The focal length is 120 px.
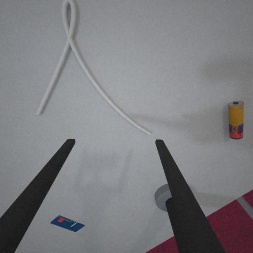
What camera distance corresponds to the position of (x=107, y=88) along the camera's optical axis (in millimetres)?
185

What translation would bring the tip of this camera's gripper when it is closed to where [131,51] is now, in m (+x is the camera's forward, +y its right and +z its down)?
(0.043, 0.018, -0.113)

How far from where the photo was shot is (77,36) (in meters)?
0.155

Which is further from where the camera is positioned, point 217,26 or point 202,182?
point 202,182

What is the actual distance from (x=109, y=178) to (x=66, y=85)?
20.6cm

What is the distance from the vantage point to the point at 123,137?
0.745ft

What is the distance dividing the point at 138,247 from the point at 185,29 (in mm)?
634

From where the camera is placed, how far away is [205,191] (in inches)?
11.99

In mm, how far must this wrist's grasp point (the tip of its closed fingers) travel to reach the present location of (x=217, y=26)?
188

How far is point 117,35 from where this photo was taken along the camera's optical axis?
156 millimetres

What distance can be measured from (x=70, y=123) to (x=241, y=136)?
0.943 ft

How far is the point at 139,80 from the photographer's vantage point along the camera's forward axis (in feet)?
0.594

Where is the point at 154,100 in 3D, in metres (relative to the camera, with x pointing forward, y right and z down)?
(0.195, 0.044, -0.042)

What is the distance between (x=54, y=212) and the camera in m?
0.338

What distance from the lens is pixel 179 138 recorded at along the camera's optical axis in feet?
0.754

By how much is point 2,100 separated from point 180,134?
297 mm

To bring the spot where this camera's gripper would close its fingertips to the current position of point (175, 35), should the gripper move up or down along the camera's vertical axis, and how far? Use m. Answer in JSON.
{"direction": "up", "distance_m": 0.129}

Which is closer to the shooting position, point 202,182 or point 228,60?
point 228,60

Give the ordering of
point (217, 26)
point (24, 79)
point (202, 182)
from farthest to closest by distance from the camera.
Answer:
point (202, 182) > point (24, 79) > point (217, 26)

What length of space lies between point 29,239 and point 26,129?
1.434 feet

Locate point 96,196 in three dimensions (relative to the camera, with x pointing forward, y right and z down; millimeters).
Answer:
(307, -73, 173)

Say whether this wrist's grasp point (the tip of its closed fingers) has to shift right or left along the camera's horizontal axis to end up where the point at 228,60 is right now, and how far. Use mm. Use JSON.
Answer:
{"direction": "right", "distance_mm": 151}

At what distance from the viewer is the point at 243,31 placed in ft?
0.511

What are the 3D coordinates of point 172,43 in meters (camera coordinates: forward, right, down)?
(0.160, 0.059, -0.107)

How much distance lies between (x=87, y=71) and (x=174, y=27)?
0.403ft

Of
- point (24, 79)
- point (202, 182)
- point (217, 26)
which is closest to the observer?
point (217, 26)
